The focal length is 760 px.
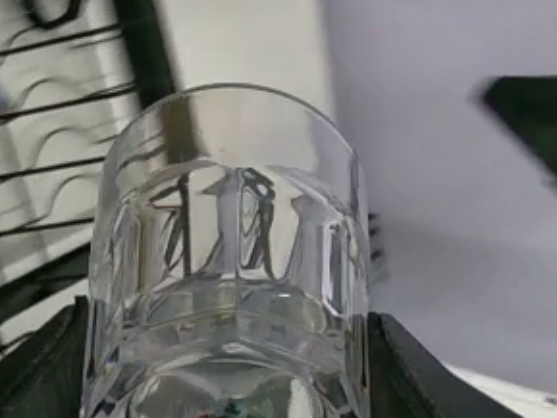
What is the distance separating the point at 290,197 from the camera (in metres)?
0.137

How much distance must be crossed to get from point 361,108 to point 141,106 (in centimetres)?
37.3

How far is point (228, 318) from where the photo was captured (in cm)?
11.5

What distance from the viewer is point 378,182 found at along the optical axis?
922 millimetres

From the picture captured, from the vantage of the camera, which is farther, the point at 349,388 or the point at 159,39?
the point at 159,39

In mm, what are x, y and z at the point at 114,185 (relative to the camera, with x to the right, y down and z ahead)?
(-32, -4, 147)

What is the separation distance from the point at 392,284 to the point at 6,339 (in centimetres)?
54.9

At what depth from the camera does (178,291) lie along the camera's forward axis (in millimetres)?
120

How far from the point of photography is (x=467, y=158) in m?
0.850

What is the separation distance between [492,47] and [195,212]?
72.7cm

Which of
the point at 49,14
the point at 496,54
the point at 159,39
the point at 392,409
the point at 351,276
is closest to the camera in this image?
the point at 392,409

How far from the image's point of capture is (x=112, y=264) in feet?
0.434

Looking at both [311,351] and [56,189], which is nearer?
[311,351]

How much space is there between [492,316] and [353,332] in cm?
81.0

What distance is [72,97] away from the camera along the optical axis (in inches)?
21.94

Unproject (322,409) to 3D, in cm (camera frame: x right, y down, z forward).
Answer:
(0.7, 3.1, 11.6)

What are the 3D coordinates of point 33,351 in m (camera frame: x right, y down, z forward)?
(-0.038, 0.022, 0.115)

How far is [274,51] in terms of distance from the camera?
77.9 centimetres

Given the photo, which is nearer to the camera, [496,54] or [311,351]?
[311,351]

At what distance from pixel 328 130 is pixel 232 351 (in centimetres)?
6.6

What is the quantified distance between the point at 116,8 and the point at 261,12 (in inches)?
8.64

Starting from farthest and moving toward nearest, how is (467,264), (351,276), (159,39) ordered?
(467,264), (159,39), (351,276)

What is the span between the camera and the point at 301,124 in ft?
0.513
